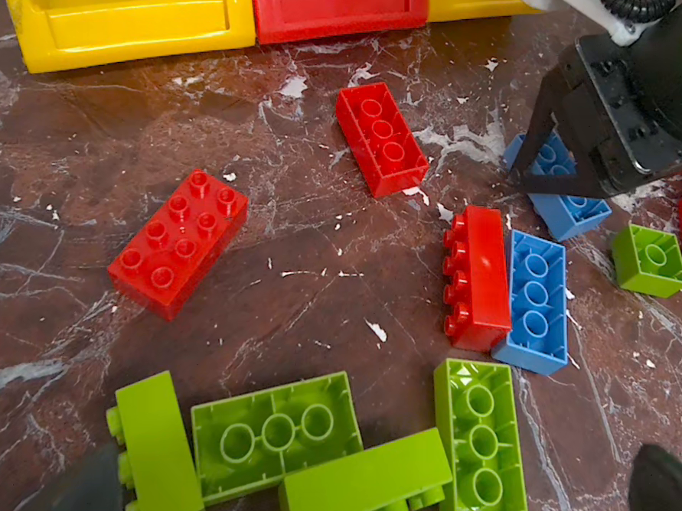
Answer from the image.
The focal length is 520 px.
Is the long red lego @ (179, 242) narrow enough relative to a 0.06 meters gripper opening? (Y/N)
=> Y
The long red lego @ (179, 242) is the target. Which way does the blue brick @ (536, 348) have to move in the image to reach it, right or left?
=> Left
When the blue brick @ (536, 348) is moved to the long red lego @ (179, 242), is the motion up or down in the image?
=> Up
